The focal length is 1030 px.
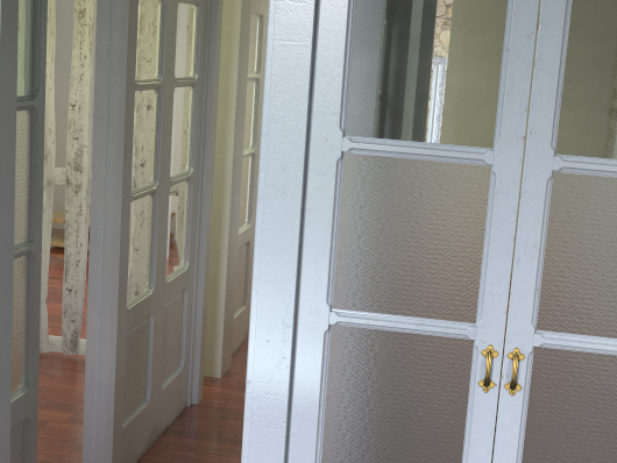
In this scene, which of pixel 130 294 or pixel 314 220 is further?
pixel 130 294

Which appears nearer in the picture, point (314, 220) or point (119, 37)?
point (314, 220)

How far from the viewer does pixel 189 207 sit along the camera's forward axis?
4924 mm

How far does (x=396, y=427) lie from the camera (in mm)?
2585

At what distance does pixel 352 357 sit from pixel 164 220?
6.97 ft

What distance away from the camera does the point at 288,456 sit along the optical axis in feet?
8.71

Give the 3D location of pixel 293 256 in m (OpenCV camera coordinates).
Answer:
(-0.03, 0.06, 2.53)

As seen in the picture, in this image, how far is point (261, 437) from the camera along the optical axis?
8.61 ft

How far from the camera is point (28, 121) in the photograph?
3.06m

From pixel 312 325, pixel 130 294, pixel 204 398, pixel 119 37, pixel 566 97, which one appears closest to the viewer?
pixel 566 97

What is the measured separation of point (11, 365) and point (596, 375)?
155 centimetres

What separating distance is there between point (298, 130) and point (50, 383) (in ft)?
11.1

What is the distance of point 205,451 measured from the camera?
464 centimetres

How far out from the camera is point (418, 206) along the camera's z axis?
2483 mm

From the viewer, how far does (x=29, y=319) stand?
320 cm

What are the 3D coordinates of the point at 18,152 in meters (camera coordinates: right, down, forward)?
(-0.83, -0.23, 3.02)

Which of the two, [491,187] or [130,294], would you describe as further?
[130,294]

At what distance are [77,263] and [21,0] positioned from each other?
9.67ft

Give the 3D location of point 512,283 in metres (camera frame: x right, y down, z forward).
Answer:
(0.49, 0.12, 2.46)

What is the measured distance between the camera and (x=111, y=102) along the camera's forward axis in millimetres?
3803

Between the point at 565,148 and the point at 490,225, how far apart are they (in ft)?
0.83

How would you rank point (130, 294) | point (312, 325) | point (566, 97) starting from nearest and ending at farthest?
point (566, 97) → point (312, 325) → point (130, 294)

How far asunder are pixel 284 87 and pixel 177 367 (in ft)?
9.21
